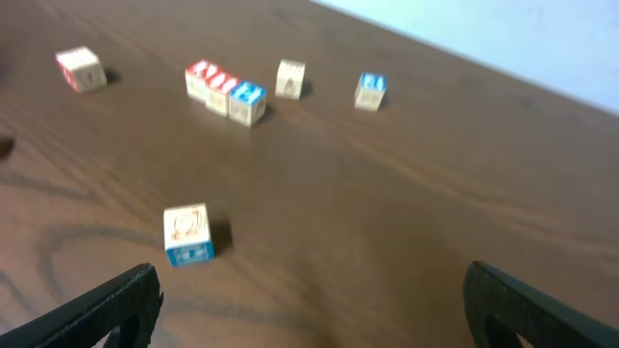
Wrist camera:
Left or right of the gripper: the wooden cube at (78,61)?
Left
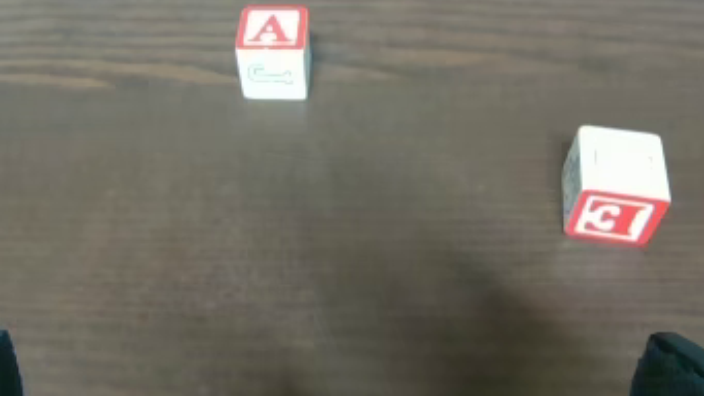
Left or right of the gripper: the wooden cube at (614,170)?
Right
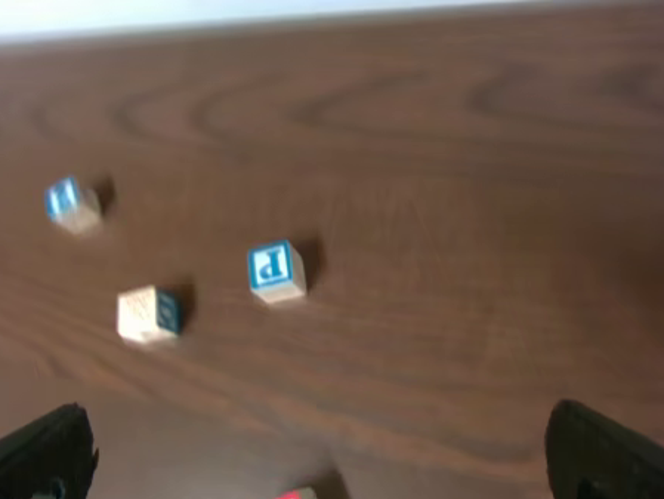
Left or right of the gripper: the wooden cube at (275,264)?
Left
